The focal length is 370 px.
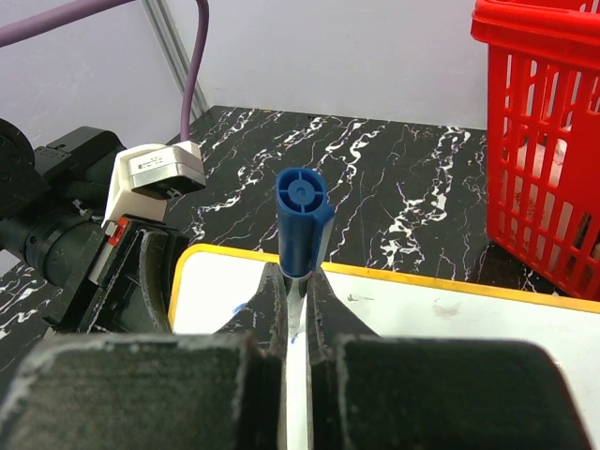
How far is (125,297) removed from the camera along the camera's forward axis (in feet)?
0.851

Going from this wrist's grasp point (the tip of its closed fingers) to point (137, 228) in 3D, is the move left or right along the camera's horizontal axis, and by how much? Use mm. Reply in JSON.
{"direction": "left", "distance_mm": 113}

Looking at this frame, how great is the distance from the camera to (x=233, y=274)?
0.252m

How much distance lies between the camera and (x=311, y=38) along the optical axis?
23.35 inches

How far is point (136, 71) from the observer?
2.214 feet

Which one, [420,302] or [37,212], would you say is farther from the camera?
[37,212]

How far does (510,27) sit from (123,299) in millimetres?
320

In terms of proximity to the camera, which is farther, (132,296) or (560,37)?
(132,296)

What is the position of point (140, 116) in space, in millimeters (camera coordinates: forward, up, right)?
(699, 215, -313)

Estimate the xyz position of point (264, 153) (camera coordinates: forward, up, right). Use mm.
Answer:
(625, 129, -66)

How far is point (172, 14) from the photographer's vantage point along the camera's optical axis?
2.233ft

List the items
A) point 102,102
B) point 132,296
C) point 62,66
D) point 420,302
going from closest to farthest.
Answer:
1. point 420,302
2. point 132,296
3. point 62,66
4. point 102,102

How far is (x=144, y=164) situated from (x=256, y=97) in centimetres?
53.7

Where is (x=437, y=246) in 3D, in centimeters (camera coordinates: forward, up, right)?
(41.7, -1.9, 15.2)

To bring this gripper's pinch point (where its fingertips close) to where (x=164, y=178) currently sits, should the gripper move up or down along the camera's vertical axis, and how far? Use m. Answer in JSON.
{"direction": "up", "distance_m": 0.053}

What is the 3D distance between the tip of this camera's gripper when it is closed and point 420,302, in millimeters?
92

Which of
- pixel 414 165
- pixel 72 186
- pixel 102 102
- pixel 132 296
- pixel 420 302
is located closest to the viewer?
pixel 420 302

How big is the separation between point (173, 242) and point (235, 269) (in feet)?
0.198

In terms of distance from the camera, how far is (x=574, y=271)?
0.313 metres

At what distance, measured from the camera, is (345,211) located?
1.591ft

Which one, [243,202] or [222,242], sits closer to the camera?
[222,242]

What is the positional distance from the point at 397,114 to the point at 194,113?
1.437 feet

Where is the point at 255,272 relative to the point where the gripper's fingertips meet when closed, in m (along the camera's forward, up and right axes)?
(0.100, -0.010, -0.031)

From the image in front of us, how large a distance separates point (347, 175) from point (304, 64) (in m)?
0.236

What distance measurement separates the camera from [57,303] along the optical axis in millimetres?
243

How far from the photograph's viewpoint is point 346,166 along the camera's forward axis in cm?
55.6

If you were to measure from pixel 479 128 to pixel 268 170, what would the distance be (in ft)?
1.095
